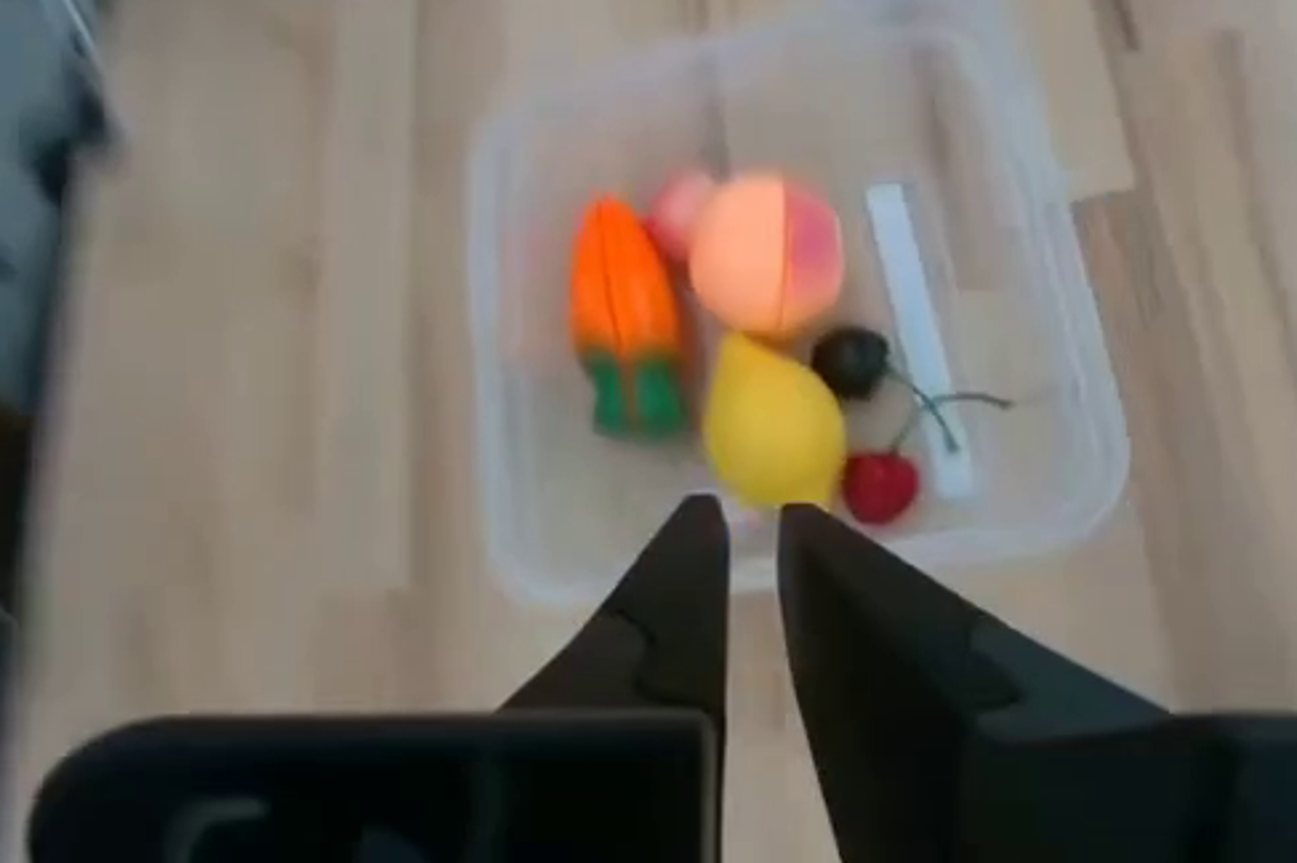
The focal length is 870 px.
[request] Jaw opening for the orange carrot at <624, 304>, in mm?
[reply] 38mm.
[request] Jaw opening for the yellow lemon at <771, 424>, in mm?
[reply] 43mm.
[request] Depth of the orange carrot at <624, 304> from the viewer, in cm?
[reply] 29cm.
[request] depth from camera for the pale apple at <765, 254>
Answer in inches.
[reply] 10in.
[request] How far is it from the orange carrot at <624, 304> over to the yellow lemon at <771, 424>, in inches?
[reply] 3in.
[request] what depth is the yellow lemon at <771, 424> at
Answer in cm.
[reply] 26cm.
